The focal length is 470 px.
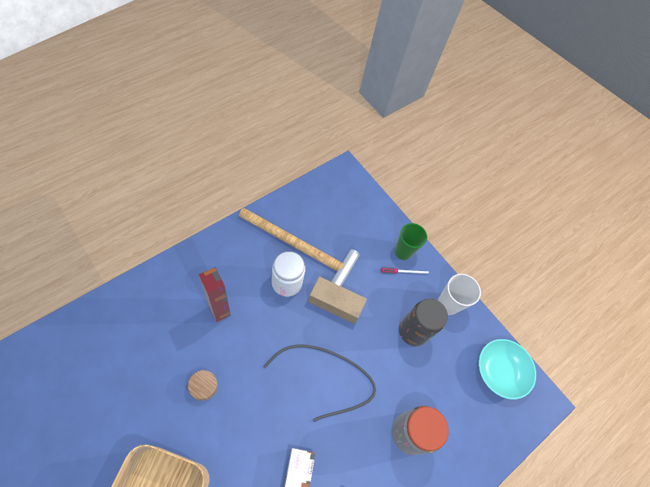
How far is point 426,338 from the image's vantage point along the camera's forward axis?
3.357ft

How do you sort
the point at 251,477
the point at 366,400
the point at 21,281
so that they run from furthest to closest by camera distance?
the point at 21,281 > the point at 366,400 > the point at 251,477

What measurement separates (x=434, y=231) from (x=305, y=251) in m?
1.14

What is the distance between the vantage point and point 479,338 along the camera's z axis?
3.691 ft

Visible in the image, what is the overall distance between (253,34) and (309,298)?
1994 mm

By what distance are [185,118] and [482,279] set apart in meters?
1.59

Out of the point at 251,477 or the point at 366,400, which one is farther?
the point at 366,400

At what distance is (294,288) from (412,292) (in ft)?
0.98

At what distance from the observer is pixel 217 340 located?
104.9 cm

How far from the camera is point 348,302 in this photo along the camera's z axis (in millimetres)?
1074

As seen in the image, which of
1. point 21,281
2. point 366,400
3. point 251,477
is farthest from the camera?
point 21,281

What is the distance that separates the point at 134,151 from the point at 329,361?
156.9cm

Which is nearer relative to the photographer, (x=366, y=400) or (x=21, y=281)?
(x=366, y=400)

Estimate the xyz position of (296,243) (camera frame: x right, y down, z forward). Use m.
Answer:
(-0.071, 0.001, 1.153)

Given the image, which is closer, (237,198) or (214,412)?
(214,412)

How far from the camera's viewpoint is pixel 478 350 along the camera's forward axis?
3.645ft

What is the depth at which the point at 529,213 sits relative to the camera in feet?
7.40

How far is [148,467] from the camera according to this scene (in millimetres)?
921

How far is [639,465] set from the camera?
1792 millimetres

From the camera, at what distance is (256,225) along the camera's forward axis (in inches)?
46.17

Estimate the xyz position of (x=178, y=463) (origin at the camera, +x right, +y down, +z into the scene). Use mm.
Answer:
(-292, 440, 930)

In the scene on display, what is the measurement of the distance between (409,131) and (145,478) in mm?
1973

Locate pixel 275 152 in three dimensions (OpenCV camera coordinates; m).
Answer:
(-0.240, -0.439, 2.240)
